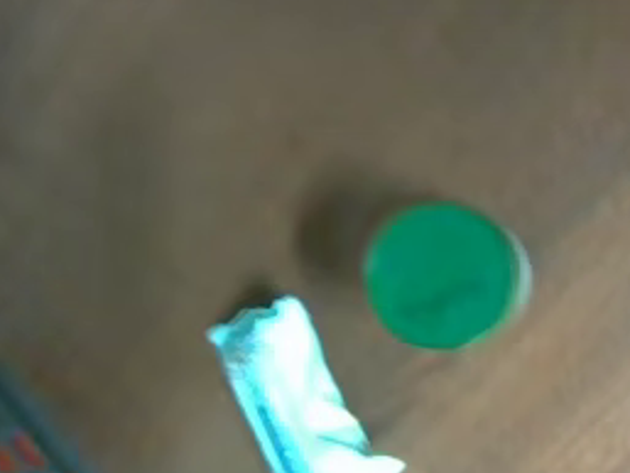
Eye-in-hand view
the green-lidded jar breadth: 6.9 cm
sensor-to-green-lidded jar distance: 35.4 cm
